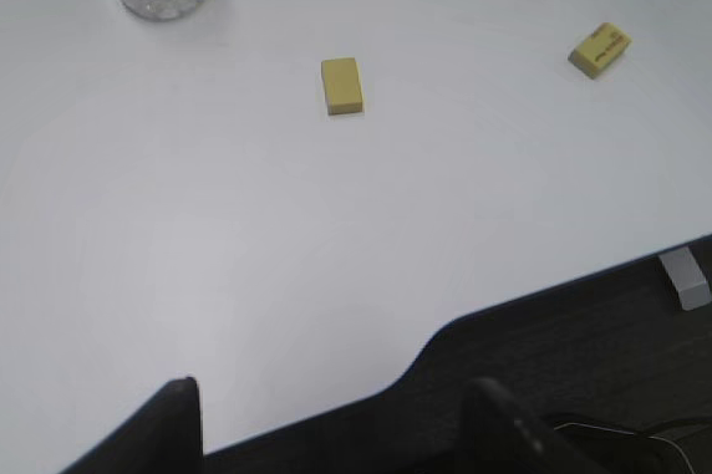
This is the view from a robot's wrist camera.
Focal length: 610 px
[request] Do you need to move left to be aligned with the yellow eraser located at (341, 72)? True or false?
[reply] False.
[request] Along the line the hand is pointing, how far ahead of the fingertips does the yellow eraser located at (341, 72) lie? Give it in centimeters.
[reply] 28.9
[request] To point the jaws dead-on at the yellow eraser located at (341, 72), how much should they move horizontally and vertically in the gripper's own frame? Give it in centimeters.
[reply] right by 1.2; up by 4.5
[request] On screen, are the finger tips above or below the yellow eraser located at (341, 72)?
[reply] Below.
